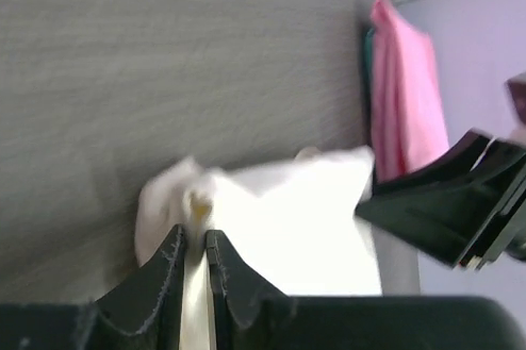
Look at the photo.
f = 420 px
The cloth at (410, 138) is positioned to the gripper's right.
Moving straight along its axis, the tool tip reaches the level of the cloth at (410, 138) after 20.6 cm.
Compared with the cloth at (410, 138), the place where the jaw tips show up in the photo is lower.
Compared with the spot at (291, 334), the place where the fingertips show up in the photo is higher.
